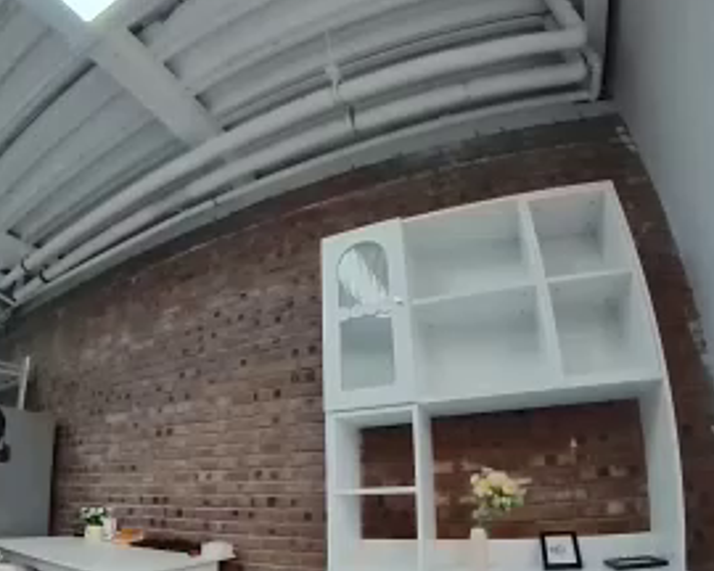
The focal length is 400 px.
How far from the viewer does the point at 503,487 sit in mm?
996

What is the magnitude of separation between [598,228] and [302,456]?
137.2 cm

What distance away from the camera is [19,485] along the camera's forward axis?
1658 mm

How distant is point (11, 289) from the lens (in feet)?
8.49

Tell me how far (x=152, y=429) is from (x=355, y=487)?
119.9cm

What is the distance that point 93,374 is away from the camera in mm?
2149

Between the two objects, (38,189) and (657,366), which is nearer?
(657,366)

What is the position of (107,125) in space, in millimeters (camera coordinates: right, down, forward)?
(-1326, -964, 2049)

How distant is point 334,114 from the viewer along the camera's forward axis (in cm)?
185.9

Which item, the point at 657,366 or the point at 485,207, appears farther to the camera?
the point at 485,207

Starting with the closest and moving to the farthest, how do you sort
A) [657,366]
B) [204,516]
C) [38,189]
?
1. [657,366]
2. [204,516]
3. [38,189]

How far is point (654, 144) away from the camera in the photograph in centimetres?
144.9

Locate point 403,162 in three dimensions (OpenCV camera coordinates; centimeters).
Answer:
(21.8, -58.6, 197.7)

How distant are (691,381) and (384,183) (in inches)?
58.21

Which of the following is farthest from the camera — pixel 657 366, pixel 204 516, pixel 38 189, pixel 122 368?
pixel 38 189

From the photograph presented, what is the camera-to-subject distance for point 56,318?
2.59 meters

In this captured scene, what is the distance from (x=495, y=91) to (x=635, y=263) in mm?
910

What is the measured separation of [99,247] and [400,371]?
6.871 feet

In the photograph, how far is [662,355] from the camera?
37.05 inches

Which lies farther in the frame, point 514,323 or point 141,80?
point 141,80

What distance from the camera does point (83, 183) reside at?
236.3 centimetres

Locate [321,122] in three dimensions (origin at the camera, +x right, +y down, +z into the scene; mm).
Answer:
(-152, -747, 1882)

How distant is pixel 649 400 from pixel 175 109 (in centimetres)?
225.9
